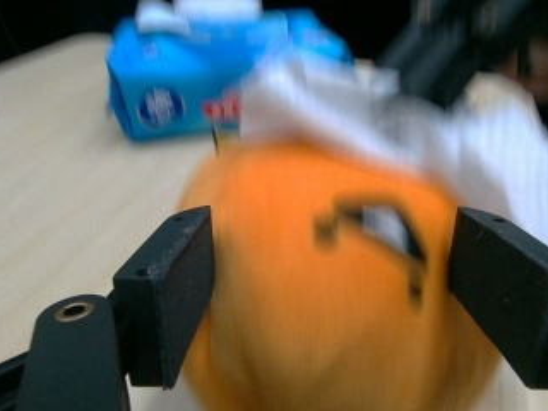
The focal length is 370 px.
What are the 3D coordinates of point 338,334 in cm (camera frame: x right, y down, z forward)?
(1.6, 3.3, 9.3)

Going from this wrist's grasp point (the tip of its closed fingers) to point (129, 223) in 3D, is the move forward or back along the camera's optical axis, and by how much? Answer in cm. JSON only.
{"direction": "forward", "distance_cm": 12.9}

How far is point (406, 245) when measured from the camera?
0.297 ft

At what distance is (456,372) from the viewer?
0.090m

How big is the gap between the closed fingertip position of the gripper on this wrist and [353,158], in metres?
0.024

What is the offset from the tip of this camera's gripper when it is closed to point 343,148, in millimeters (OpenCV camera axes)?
(5, -26, 4)

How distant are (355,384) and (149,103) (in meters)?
0.260

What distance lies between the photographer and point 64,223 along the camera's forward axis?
9.63 inches

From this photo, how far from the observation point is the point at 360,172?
112mm

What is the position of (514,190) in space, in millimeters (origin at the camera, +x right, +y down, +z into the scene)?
(73, -4, 108)

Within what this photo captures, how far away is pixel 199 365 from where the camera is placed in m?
0.094

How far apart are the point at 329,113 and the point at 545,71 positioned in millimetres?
122

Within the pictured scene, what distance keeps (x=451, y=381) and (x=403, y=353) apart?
0.013 metres

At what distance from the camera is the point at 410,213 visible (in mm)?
94

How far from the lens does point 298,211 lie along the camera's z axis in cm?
10.5

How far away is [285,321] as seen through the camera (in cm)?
9.4

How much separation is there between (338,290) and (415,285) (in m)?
0.020

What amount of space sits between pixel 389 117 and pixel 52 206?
234 mm

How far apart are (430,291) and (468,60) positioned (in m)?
0.077

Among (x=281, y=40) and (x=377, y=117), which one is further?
(x=281, y=40)

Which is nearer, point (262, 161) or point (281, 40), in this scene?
point (262, 161)

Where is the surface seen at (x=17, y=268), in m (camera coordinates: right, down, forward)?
(-0.143, 0.035, 0.218)

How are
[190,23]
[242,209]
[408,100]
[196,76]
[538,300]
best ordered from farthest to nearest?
[190,23] > [196,76] > [408,100] > [242,209] > [538,300]

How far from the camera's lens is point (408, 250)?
0.294ft

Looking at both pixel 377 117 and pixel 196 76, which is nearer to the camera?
pixel 377 117

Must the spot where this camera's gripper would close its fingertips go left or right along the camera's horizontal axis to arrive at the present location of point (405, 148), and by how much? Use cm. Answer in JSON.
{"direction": "right", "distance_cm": 2.5}

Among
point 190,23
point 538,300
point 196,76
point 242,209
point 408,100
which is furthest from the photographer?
point 190,23
